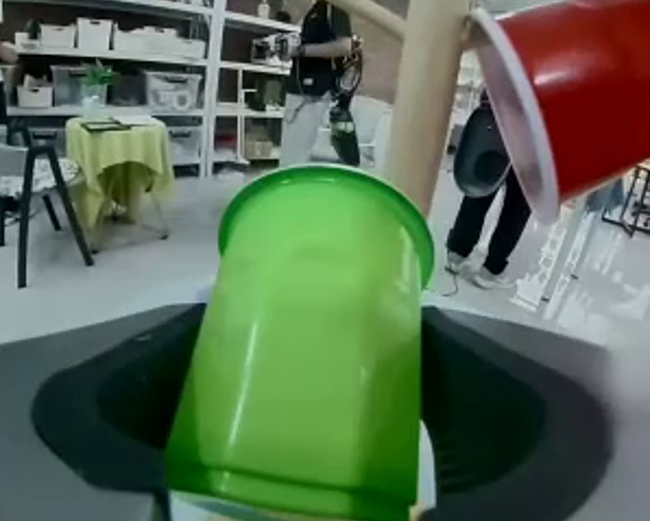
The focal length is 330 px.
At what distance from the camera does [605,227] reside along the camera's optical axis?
3.200m

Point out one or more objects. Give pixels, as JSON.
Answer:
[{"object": "wooden trunk", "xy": [426, 83]}, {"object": "green cup", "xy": [302, 347]}]

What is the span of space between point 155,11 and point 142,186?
67.53 inches

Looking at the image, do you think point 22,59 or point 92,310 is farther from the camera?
point 22,59

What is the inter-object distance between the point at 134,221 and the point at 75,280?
0.675m

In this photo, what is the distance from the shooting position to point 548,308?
1.941m

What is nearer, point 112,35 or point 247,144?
point 112,35

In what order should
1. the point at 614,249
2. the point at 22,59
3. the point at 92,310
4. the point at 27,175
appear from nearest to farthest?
the point at 27,175, the point at 92,310, the point at 22,59, the point at 614,249

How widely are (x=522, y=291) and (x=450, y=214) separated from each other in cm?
129.5

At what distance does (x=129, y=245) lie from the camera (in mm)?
1831

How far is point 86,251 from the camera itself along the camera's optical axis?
1.519 m

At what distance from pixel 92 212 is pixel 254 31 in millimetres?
2646

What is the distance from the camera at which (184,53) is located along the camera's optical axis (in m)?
2.249

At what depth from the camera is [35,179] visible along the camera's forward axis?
47.27 inches

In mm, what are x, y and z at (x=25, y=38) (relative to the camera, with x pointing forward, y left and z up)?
(1476, 2204, 1386)

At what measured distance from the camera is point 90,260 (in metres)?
1.567

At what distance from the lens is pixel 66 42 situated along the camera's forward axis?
5.387 ft

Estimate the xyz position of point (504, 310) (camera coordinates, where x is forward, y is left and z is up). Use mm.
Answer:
(1870, -1028, -336)
